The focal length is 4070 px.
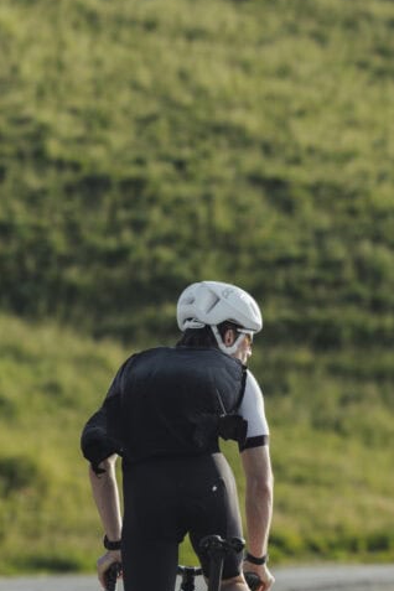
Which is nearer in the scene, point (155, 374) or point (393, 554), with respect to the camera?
point (155, 374)

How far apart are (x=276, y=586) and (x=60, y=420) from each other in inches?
1030

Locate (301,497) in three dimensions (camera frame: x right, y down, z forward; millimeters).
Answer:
(1748, 3373, 67937)

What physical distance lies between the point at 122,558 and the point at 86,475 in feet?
172

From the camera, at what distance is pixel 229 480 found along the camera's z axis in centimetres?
1545

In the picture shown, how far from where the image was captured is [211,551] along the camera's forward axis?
48.7 ft

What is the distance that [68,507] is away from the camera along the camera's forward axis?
205ft

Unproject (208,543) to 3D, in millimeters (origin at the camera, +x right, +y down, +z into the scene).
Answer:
(43, 906, 14871)

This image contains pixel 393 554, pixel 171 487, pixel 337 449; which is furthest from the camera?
pixel 337 449

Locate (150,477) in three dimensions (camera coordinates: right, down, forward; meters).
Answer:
(-0.17, 0.68, 15.12)

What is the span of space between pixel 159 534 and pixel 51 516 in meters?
46.3

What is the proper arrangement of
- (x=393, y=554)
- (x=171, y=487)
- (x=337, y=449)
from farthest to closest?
1. (x=337, y=449)
2. (x=393, y=554)
3. (x=171, y=487)

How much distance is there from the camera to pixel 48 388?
77.0 m

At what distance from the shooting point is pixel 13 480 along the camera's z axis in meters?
63.3

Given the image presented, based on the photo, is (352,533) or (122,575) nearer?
(122,575)

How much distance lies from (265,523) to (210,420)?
68 centimetres

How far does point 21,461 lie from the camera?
64.4 m

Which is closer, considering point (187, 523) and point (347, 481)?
point (187, 523)

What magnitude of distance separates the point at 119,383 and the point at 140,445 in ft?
1.05

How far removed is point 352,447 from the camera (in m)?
76.2

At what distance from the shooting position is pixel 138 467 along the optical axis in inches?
599

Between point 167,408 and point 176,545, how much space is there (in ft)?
1.81

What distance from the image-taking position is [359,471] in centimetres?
7305
